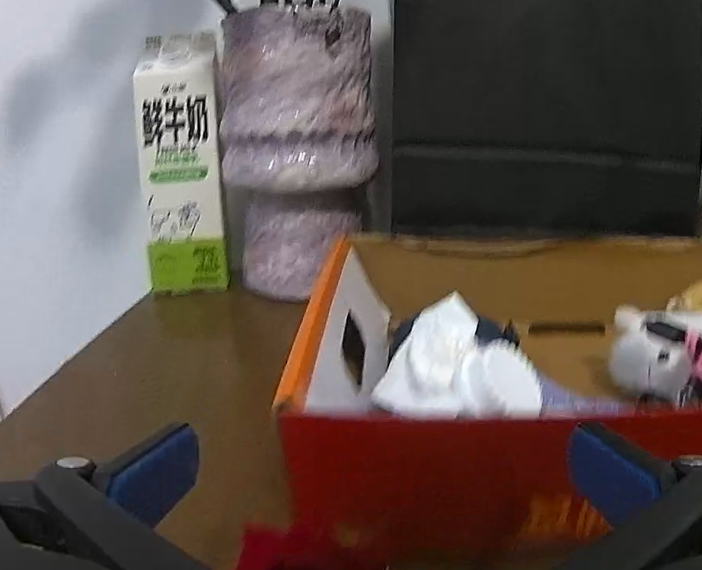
Query: Can you tell if the spot at pixel (x=391, y=323) is closer to the camera than the spot at pixel (x=321, y=462)?
Result: no
Query: How far does the spot at pixel (x=562, y=242) lie from the point of view of this shot?
Result: 15.1 inches
Query: Need depth of the spot at pixel (x=119, y=288) from the camera.
Result: 25.1 inches
Query: How far is the spot at pixel (x=348, y=326) located from the spot at pixel (x=321, y=462)?
Result: 4.8 inches
